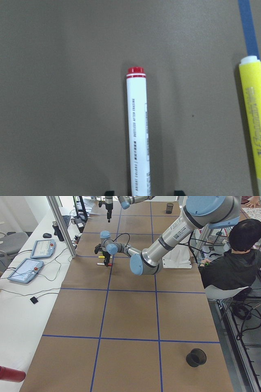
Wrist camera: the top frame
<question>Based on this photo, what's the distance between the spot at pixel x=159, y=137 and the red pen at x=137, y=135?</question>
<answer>2.4 centimetres</answer>
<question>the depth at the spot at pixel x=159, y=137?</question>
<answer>16.0 centimetres</answer>
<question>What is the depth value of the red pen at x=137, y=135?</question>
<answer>14.6 centimetres</answer>
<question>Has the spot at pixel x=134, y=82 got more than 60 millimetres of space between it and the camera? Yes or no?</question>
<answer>yes</answer>
